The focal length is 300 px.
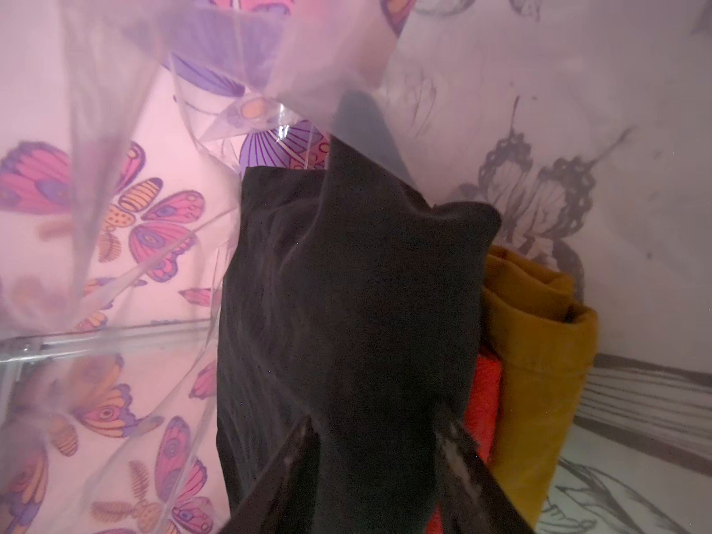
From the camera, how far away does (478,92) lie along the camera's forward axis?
0.498 ft

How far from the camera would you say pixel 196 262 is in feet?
1.48

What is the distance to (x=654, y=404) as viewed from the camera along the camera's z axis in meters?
0.09

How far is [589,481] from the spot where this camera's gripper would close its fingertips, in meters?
0.09

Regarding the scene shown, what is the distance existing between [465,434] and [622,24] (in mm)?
137

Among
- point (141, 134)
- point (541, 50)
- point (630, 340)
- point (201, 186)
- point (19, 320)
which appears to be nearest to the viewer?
point (630, 340)

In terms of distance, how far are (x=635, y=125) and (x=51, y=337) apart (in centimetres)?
73.1

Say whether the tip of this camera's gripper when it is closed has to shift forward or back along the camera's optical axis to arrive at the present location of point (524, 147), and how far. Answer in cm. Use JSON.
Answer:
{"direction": "forward", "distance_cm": 3.3}

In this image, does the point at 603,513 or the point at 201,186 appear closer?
the point at 603,513

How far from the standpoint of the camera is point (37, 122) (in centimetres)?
25.1

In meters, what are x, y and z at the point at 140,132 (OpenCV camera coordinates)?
(-0.187, -0.110, 0.273)

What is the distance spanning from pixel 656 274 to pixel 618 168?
3.5 cm

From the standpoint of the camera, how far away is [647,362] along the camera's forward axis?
0.09 metres

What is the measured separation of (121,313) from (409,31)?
0.57m

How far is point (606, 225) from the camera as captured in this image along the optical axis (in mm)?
101

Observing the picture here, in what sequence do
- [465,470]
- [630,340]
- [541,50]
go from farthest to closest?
[541,50]
[630,340]
[465,470]

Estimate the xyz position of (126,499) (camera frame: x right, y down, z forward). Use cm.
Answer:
(-34.5, 32.7, 48.3)

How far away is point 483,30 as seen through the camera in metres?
0.15

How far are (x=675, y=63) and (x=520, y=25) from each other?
68 mm

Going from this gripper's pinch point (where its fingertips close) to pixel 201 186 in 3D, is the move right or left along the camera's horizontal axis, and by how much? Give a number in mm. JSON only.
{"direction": "left", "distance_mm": 173}

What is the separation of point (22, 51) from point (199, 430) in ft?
1.74

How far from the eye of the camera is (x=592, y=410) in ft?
0.35

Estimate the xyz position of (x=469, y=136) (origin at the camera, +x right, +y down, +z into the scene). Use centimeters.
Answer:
(6.2, -6.6, 15.7)

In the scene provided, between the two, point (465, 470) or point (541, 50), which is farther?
point (541, 50)

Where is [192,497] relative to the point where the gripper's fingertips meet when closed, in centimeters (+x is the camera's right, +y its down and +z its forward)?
(-27.0, 29.9, 41.3)

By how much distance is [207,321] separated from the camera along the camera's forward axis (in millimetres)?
617
